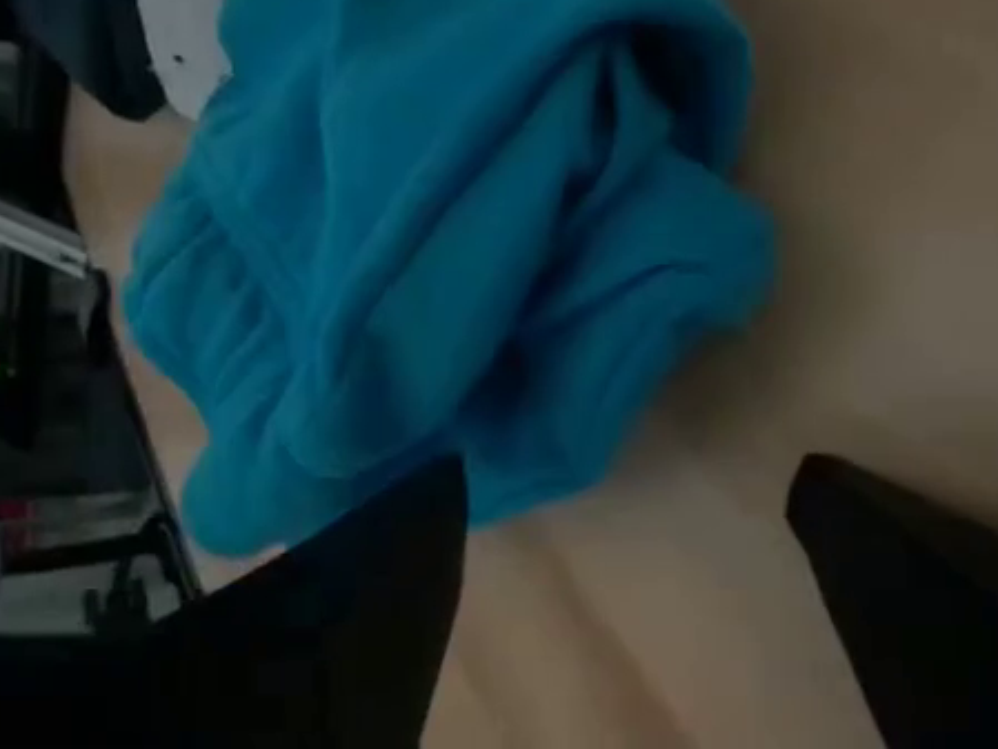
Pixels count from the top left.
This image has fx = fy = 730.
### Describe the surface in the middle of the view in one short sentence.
It is a light brown surface that looks like wood, with faint darker streaks.

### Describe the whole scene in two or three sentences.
A crumpled blue fabric item lies on a light brown, wood-like surface, with two dark gripper fingers reaching in from the bottom of the view. Along the left side, past the edge of the surface, there is a dim, cluttered area with dark and metallic-looking equipment. The picture is dark and somewhat blurry.

### How big is the gap between the gripper tips and the spot at (458,238) (cm)?
about 4.4 cm

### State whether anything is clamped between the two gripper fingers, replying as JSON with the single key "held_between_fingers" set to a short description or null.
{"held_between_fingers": null}

